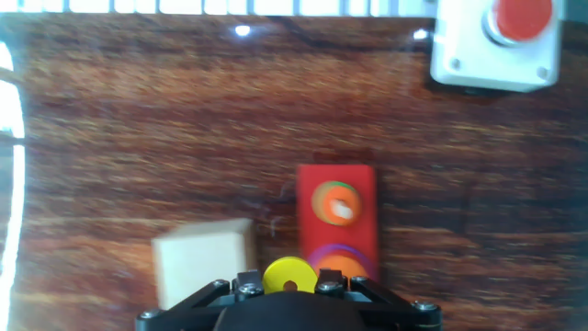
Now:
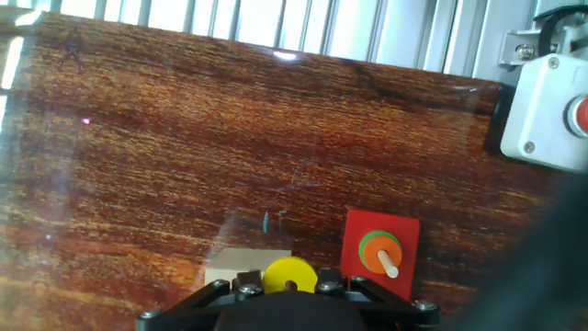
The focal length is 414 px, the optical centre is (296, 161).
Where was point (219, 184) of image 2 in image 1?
[166, 161]
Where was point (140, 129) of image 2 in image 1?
[77, 116]
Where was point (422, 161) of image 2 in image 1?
[365, 107]
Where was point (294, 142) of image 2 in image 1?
[235, 108]
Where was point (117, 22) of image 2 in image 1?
[40, 12]
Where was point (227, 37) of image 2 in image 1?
[153, 11]
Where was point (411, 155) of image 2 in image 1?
[353, 103]
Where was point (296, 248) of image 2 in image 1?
[255, 215]
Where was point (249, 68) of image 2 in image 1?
[178, 38]
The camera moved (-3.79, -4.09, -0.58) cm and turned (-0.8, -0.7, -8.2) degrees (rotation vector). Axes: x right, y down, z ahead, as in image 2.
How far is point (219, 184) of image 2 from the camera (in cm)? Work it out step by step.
Same point in image 1: (166, 161)
Lens distortion: small
Without the rotation = (166, 161) rotated by (0.8, 0.7, 8.2) degrees = (173, 137)
Shift in y = 137 − 184 = -47 px
Pixels from centre = 137 − 161 = -24 px
Depth = (focal length × move down − pixels from centre × move ahead) / shift = (414 × (-4.09) − (-24) × (-0.58)) / (-47) = (-1693.26 − 13.92) / (-47) = -1707.18 / (-47) = 36.3 cm
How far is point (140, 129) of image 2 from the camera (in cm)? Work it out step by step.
Same point in image 1: (77, 116)
Lens distortion: small
Without the rotation = (77, 116) rotated by (0.8, 0.7, 8.2) degrees = (92, 80)
Shift in y = 80 − 129 = -49 px
Pixels from centre = 80 − 161 = -81 px
Depth = (focal length × move down − pixels from centre × move ahead) / shift = (414 × (-4.09) − (-81) × (-0.58)) / (-49) = (-1693.26 − 46.98) / (-49) = -1740.24 / (-49) = 35.5 cm
